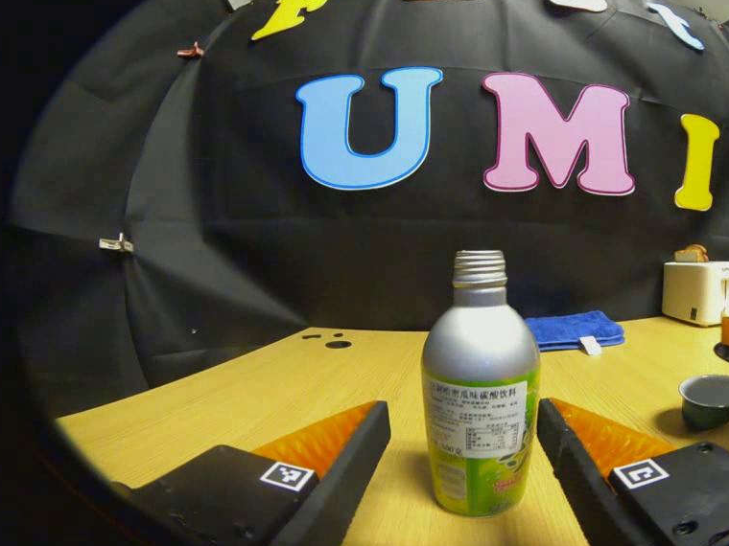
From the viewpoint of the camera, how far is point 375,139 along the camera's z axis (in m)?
0.54

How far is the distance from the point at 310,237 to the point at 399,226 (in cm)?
18.7

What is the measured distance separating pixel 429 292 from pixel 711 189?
0.76 m

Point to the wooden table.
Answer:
[310, 382]

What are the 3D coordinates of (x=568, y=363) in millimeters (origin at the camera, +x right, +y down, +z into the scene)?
(294, 163, 367)

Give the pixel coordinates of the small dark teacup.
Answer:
[715, 398]

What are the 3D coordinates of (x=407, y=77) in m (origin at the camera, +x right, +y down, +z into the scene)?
(0.051, -0.439, 0.493)

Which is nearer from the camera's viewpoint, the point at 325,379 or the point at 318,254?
the point at 325,379

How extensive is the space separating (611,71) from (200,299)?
1.13 metres

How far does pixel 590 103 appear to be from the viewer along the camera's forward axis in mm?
395

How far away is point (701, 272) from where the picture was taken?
329mm

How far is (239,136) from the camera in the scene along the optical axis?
61.3 cm

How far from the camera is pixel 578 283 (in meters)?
0.51

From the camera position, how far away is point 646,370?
26.7 cm

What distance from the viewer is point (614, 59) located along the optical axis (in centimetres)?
34.1

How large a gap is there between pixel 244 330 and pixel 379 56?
0.75 m

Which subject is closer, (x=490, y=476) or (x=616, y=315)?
(x=490, y=476)

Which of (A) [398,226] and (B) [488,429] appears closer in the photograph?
(B) [488,429]

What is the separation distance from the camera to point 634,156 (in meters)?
0.40
